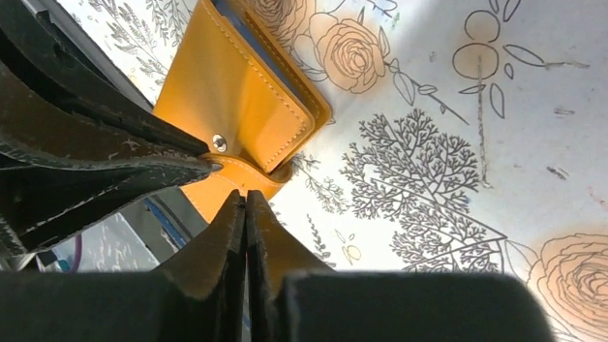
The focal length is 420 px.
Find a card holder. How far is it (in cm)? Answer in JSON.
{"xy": [240, 99], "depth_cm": 17.7}
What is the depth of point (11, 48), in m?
0.104
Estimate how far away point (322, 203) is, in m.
0.193
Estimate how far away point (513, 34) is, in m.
0.113
